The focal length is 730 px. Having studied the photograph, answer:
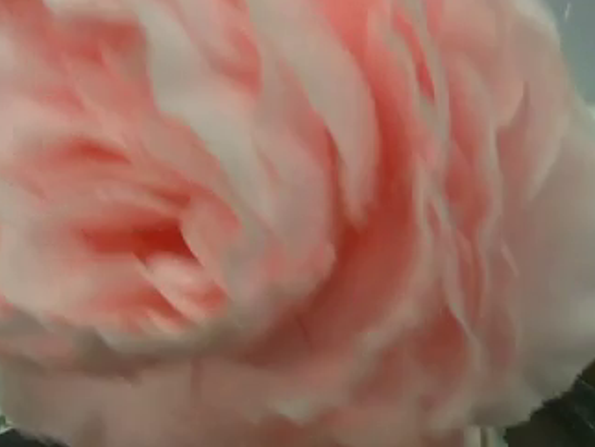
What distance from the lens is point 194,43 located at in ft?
0.25

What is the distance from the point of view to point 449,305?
75mm

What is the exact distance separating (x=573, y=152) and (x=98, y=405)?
0.06m

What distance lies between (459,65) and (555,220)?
0.068 feet

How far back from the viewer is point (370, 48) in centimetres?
7.7

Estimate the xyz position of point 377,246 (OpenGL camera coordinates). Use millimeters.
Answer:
(9, -2, -76)

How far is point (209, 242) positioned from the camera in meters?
0.07

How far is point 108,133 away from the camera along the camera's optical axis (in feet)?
0.25

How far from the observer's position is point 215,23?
76 mm

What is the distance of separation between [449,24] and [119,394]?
0.179 ft

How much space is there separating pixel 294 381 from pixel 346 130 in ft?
0.09

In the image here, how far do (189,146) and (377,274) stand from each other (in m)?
0.02

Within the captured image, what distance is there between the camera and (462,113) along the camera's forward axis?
77 mm

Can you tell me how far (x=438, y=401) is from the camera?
0.08m

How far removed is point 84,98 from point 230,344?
0.03m

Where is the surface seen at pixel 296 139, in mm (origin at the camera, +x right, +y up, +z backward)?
(0, 8, -74)

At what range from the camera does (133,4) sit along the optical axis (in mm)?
77

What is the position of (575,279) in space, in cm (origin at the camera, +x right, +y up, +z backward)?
(3.3, -0.7, -8.2)
